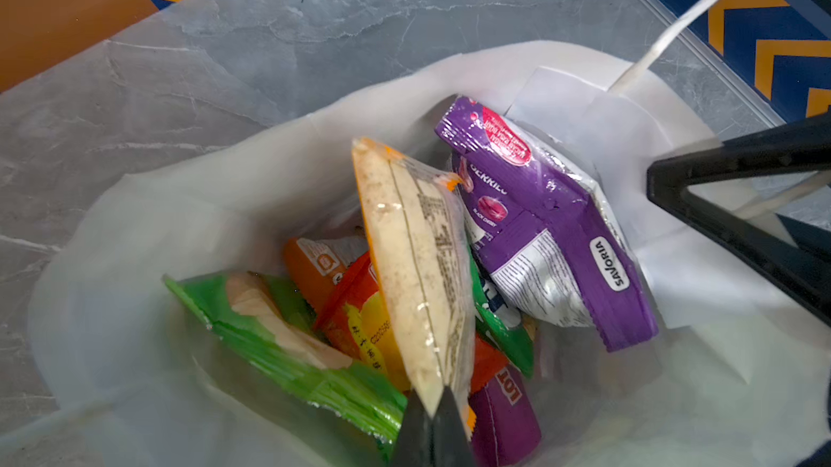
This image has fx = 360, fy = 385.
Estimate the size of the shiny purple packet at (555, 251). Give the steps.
Physical size: about 12.8 cm
Edges: (453, 102), (622, 348)
Size in pixels = sqrt((622 - 453)^2 + (348 - 102)^2) = 298 px
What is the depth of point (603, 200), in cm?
16.6
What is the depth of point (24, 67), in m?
0.429
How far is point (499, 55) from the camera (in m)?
0.145
